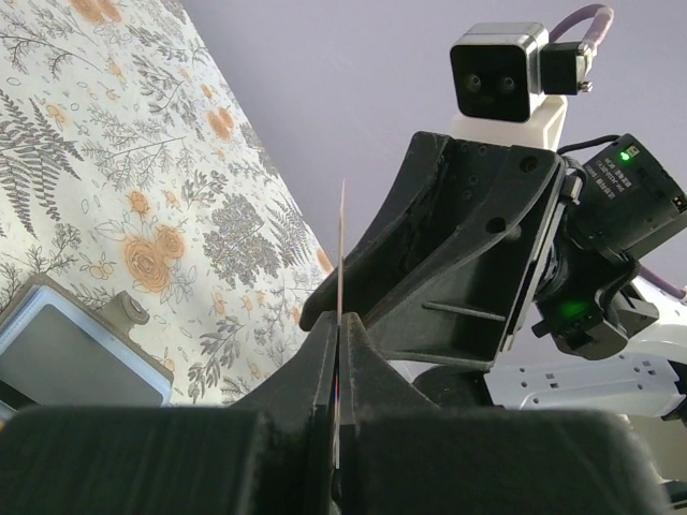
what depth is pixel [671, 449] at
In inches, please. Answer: 34.6
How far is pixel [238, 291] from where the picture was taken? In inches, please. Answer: 17.1
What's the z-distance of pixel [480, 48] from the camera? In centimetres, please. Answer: 22.0
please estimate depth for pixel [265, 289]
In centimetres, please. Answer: 48.3
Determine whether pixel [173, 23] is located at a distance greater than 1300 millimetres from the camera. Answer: nope
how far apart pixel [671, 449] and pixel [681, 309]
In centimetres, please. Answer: 71.1
